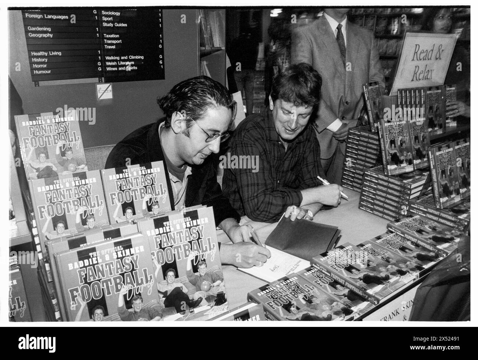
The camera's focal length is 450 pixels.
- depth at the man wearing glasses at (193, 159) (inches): 59
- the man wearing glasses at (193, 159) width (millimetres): 418
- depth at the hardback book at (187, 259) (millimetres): 1153
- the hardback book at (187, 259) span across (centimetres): 18
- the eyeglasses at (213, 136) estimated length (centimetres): 16
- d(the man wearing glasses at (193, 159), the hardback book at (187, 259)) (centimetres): 45
